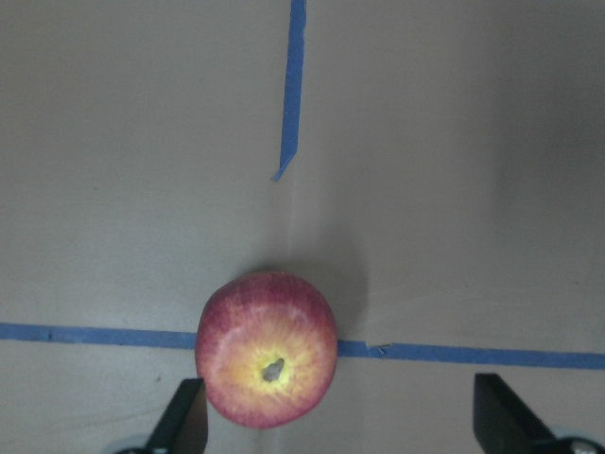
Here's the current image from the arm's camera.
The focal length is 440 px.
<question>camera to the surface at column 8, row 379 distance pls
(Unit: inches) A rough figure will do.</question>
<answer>10in.</answer>
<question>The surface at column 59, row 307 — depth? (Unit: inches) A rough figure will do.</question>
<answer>10in.</answer>
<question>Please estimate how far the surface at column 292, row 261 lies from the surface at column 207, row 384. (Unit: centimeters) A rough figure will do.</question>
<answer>9cm.</answer>
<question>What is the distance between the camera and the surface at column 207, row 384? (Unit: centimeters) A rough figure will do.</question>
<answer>21cm.</answer>
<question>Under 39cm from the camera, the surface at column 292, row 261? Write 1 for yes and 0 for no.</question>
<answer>1</answer>
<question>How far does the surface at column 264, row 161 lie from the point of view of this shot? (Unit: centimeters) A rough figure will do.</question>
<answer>27cm.</answer>
